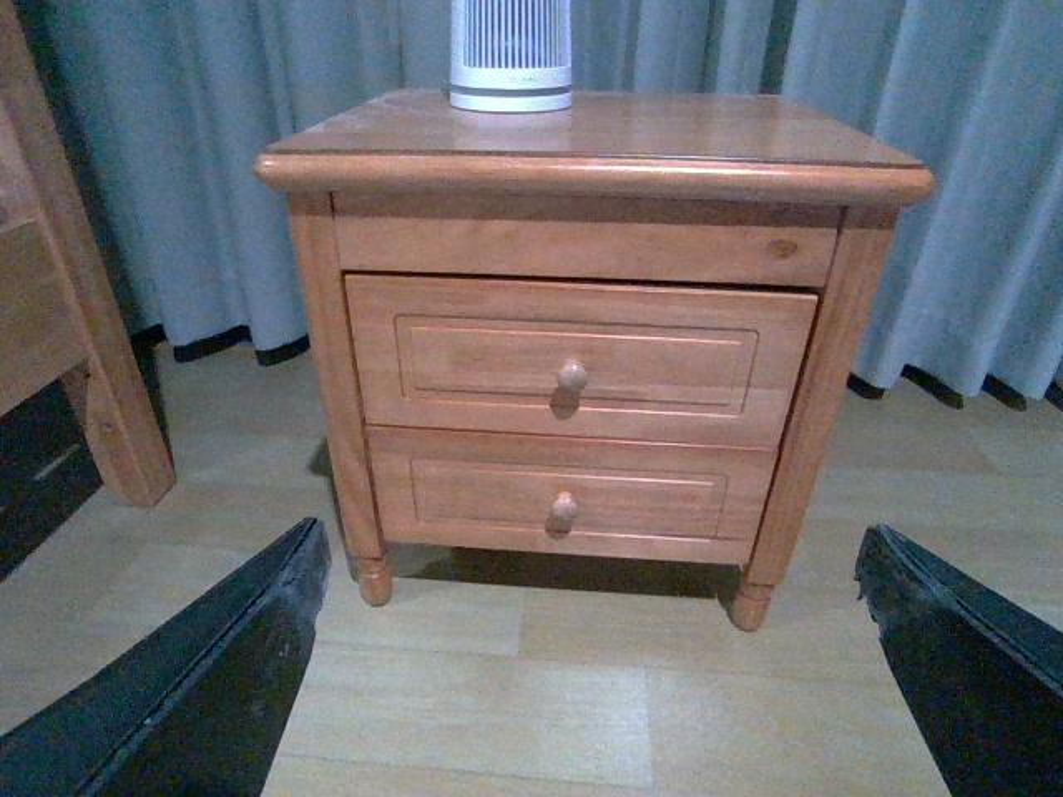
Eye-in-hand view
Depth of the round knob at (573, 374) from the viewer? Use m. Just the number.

0.508

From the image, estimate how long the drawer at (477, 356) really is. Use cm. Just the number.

33.7

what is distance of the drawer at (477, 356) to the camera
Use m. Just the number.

0.509

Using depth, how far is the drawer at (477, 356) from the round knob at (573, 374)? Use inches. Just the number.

3.0

